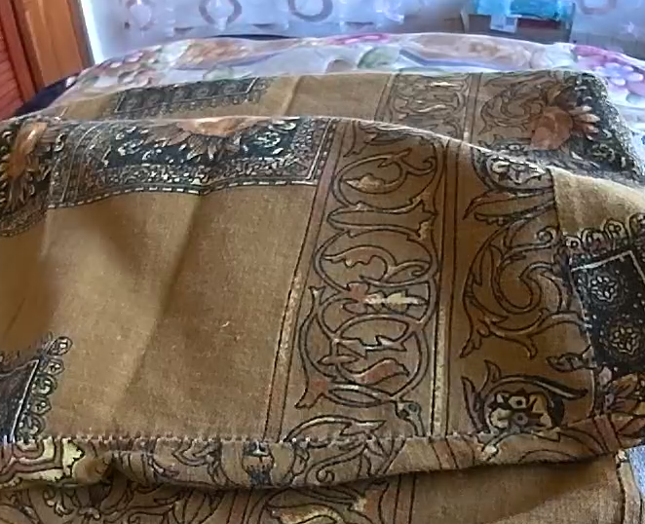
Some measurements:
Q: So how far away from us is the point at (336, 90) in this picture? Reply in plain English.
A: The distance from the camera to the point at (336, 90) is 273 mm.
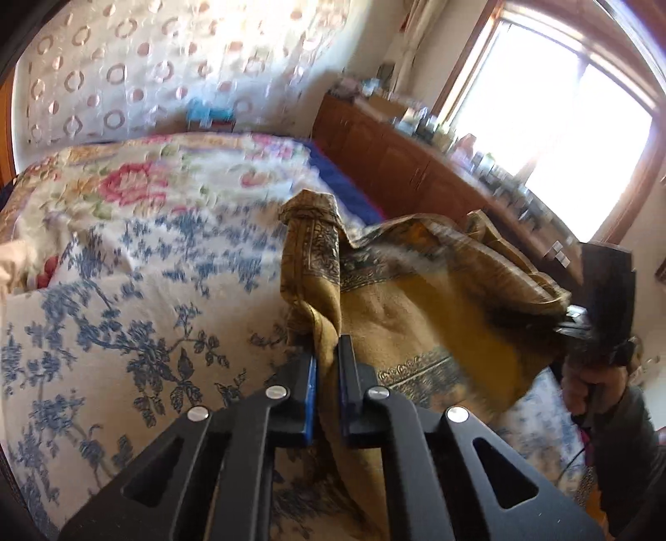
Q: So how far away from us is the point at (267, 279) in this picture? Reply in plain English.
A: The distance from the camera to the point at (267, 279) is 202 mm.
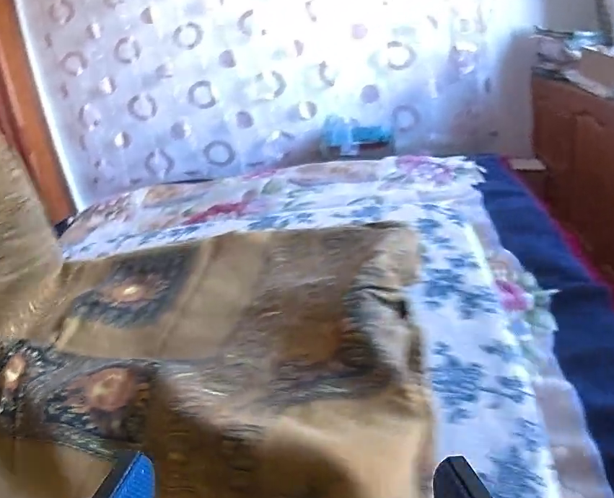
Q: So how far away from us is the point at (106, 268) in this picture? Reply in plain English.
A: The distance from the camera to the point at (106, 268) is 392 mm.
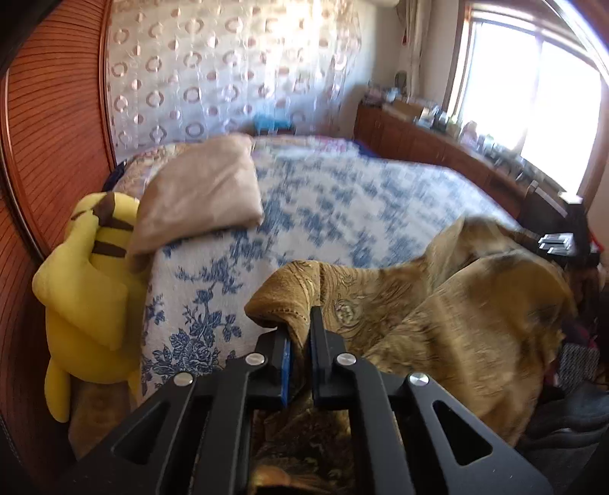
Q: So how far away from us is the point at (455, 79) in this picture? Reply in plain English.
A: The distance from the camera to the point at (455, 79) is 1278 mm.
